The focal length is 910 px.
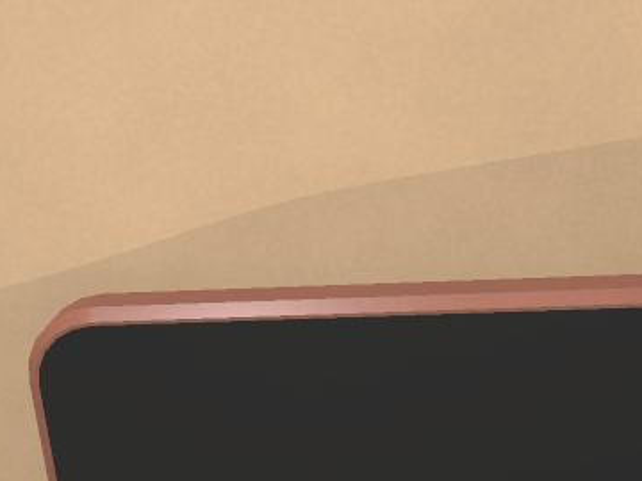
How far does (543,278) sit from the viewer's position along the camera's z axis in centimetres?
11.8

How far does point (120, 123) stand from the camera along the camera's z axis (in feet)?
0.385

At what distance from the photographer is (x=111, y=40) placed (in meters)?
0.114

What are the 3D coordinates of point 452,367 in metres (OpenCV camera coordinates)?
(0.017, 0.016, 0.115)

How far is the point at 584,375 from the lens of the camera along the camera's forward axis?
11.5cm

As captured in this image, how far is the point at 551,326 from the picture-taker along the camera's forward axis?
4.44 inches

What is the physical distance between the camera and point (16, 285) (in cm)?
12.5

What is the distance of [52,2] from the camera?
0.113 m

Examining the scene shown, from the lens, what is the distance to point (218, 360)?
4.62 inches

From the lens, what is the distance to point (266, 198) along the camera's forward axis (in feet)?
0.390
